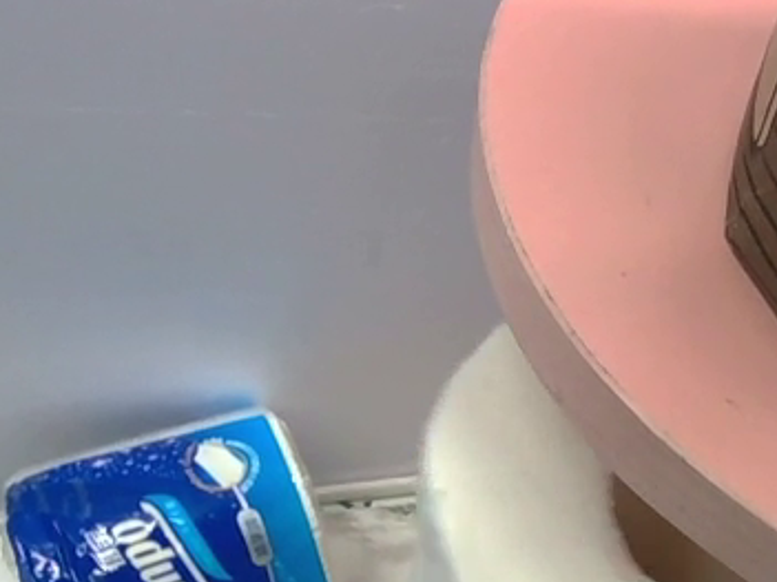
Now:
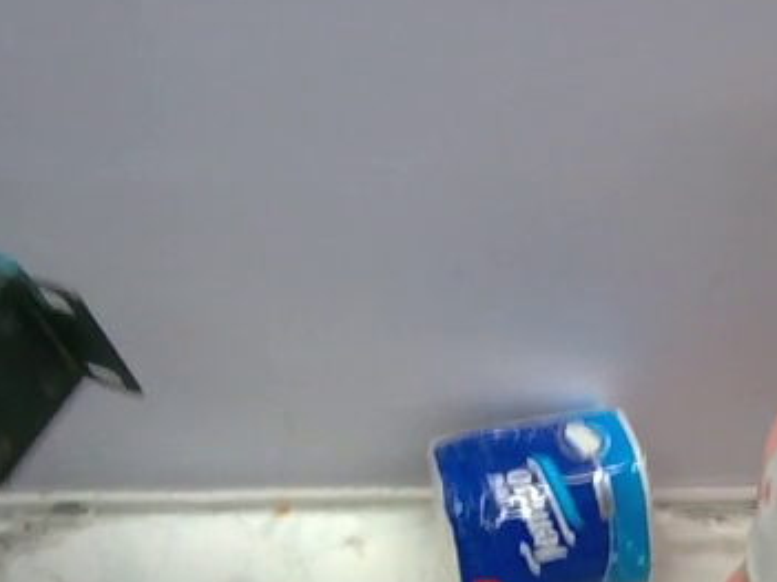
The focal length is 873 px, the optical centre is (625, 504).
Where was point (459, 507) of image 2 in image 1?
[46, 577]
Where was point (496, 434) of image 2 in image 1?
[98, 467]
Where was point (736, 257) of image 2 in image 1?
[395, 218]
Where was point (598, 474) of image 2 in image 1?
[244, 513]
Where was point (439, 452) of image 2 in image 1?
[14, 501]
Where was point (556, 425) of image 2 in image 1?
[184, 447]
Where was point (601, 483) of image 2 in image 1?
[248, 523]
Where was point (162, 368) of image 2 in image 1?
out of view
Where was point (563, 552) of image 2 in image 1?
out of view
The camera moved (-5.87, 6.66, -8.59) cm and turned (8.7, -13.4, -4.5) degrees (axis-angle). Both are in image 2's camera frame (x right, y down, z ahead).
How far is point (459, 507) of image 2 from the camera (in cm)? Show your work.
In image 1: (46, 577)
Lens distortion: too large to triangulate
Depth ≈ 45.0 cm
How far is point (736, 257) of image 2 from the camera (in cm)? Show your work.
In image 1: (395, 218)
Lens distortion: small
Corrected for the turn = (395, 218) rotated by (-8.7, 13.4, 4.5) degrees = (625, 357)
Parallax in x = 625 - 736 = -111 px
Pixels from centre = 625 - 625 = 0 px
Depth = (focal length × move right - pixels from centre × move ahead) / parallax = (873 × (-5.87) - 0 × (-8.59)) / (-111) = (-5124.51 - 0) / (-111) = -5124.51 / (-111) = 46.2 cm
